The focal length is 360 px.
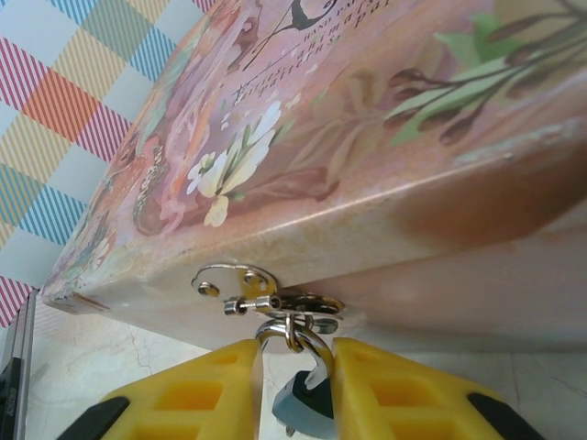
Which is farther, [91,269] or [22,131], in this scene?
[22,131]

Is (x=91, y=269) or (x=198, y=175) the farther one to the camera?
(x=91, y=269)

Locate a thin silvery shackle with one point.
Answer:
(286, 332)

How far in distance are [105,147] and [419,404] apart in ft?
2.362

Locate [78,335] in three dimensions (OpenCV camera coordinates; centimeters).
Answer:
(-21.2, 11.4, 35.9)

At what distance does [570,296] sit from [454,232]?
0.109 ft

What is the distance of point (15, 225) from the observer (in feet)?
2.014

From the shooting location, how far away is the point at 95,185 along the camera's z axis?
671mm

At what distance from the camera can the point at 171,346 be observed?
226 millimetres

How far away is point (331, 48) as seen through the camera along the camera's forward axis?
0.076 m

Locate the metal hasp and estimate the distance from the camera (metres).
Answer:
[248,280], 0.074 metres

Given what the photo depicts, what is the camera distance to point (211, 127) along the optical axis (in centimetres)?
10.3

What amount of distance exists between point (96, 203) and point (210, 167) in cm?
10.6

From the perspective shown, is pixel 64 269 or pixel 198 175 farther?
pixel 64 269

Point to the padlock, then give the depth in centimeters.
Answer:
(307, 403), 9.4 centimeters

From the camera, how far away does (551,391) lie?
90 millimetres

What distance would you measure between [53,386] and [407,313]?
382mm

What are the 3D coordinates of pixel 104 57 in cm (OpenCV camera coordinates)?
(-32.8, -29.1, 63.2)

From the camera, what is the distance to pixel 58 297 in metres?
0.130

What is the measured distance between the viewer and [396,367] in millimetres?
74
